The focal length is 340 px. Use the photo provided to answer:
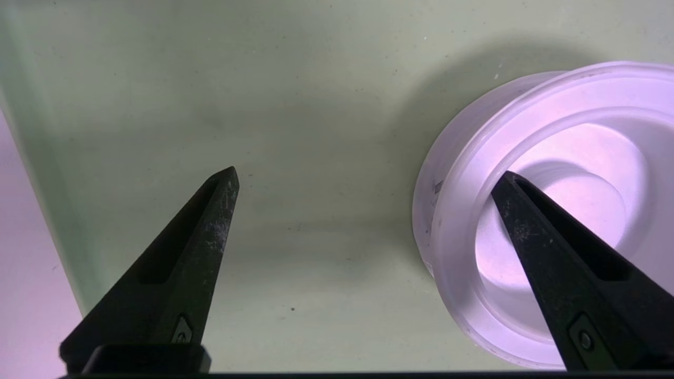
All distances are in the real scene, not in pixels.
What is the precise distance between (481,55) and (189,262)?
0.12 metres

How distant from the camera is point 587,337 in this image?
0.07 metres

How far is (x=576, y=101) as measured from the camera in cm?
9.4

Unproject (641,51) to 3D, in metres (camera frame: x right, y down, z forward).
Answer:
(0.109, -0.050, 0.120)

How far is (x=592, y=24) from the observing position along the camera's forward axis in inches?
4.65

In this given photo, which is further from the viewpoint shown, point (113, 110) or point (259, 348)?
point (259, 348)

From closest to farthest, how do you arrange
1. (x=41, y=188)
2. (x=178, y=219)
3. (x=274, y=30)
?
(x=178, y=219), (x=274, y=30), (x=41, y=188)

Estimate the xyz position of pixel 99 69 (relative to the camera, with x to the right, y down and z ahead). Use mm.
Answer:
(-90, -46, 127)

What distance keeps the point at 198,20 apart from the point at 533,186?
12.6cm

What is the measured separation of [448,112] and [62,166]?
15.7 cm

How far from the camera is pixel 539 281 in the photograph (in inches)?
3.65

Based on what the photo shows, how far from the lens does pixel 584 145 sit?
115 millimetres

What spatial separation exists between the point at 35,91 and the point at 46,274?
0.08 meters

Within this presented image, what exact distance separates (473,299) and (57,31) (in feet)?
0.58

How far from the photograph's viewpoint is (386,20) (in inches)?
4.71

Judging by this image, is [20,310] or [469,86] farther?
[20,310]

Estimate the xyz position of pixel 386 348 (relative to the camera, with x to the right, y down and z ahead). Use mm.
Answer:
(23, 73, 158)

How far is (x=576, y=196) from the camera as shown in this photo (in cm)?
11.5

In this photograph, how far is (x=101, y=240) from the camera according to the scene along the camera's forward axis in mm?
147

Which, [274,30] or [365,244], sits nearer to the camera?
[274,30]

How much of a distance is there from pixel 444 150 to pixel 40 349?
213 mm

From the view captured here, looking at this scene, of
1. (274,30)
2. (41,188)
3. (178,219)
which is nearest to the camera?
(178,219)

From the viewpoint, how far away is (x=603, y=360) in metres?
0.07
